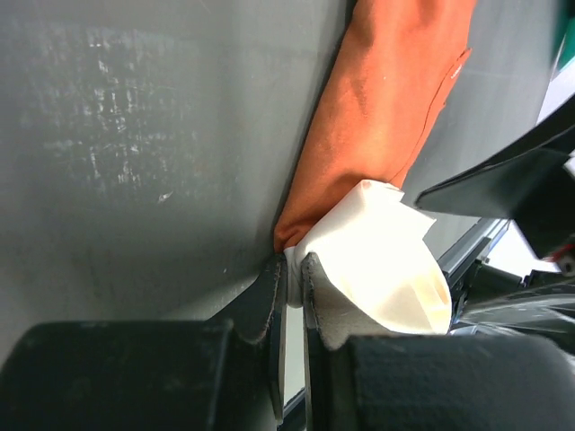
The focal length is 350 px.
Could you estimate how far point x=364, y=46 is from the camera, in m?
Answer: Close to 0.13 metres.
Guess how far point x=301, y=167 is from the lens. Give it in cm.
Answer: That's 14 centimetres.
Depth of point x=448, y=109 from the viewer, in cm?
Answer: Point x=448, y=109 sits about 26 centimetres away.
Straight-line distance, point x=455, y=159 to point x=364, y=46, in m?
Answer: roughly 0.22 metres
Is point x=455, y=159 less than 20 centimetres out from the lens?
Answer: nope
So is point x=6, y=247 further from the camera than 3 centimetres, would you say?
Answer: yep
